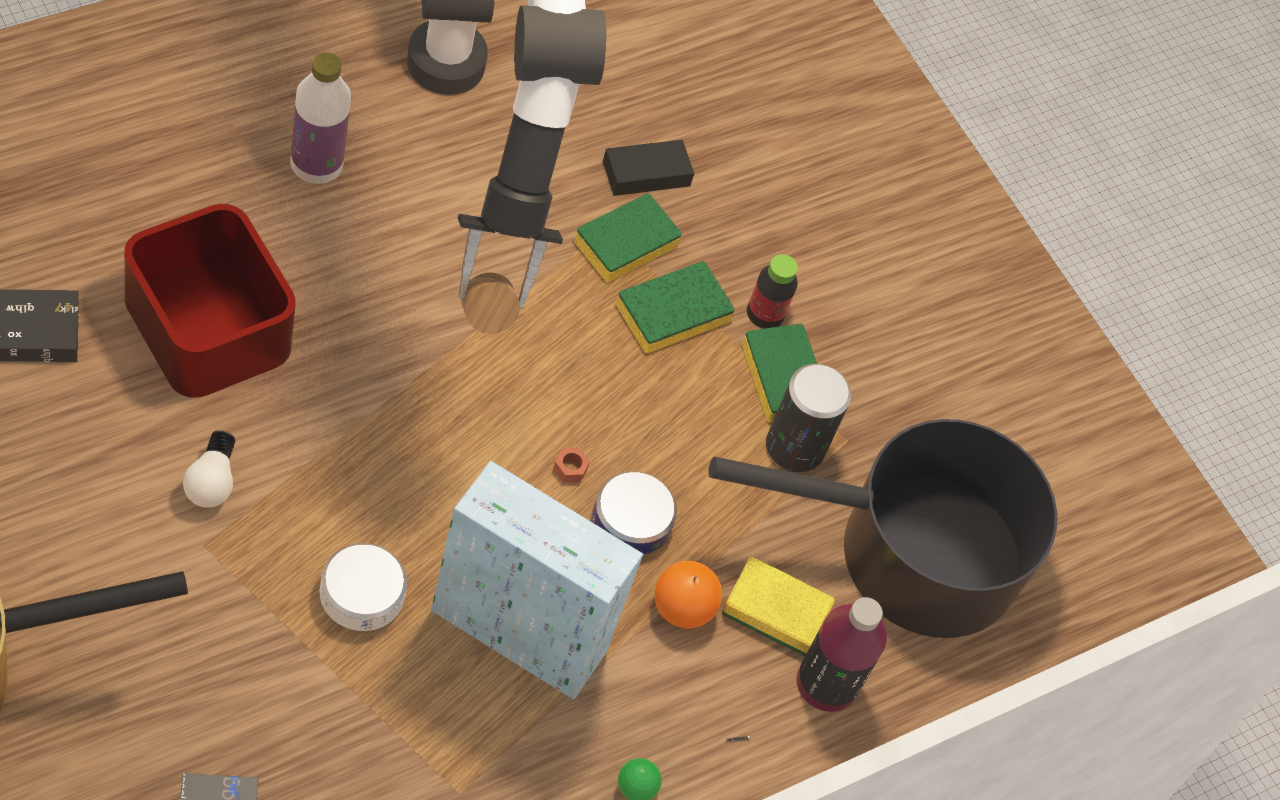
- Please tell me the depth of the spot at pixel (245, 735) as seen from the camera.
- 2.38 meters
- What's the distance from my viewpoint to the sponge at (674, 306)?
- 2.69 meters
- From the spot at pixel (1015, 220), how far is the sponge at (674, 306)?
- 0.45 meters
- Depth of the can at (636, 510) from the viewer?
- 2.54 meters
